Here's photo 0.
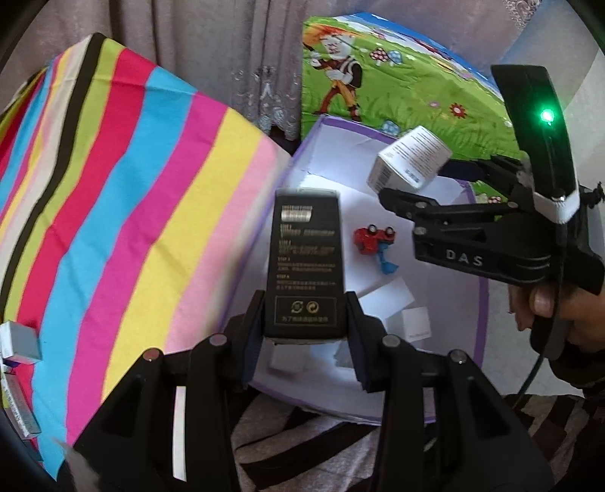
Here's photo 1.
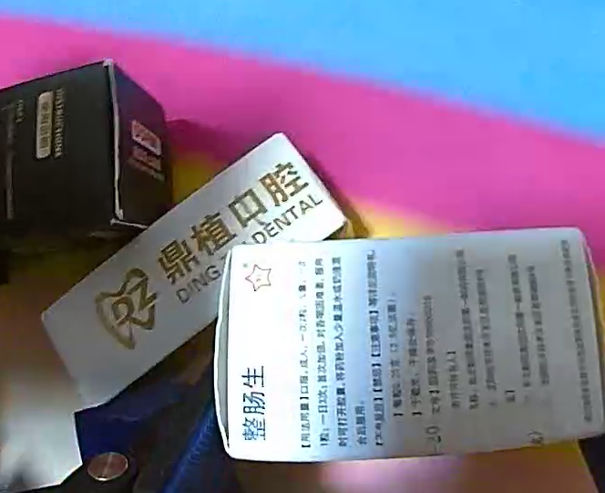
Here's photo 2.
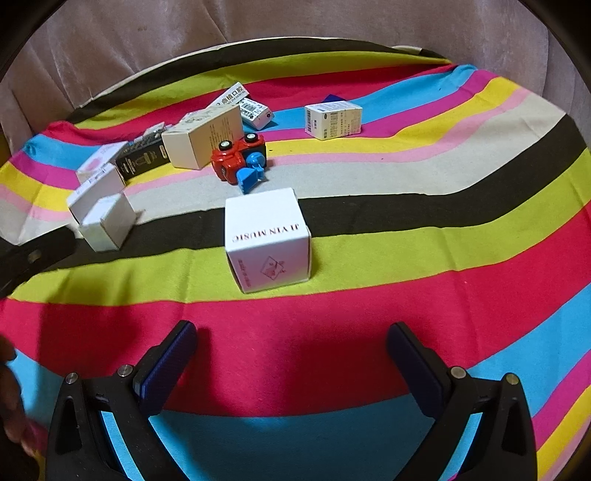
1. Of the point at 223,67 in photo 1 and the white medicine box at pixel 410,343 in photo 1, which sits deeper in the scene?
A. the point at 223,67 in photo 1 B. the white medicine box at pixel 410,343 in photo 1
A. the point at 223,67 in photo 1
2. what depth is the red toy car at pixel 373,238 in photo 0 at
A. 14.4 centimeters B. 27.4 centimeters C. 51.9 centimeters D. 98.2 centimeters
B. 27.4 centimeters
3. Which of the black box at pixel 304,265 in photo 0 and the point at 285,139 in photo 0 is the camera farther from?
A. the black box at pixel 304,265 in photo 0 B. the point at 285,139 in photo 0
B. the point at 285,139 in photo 0
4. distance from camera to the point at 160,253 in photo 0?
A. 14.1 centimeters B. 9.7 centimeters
A. 14.1 centimeters
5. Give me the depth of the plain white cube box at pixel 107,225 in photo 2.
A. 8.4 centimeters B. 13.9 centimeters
B. 13.9 centimeters
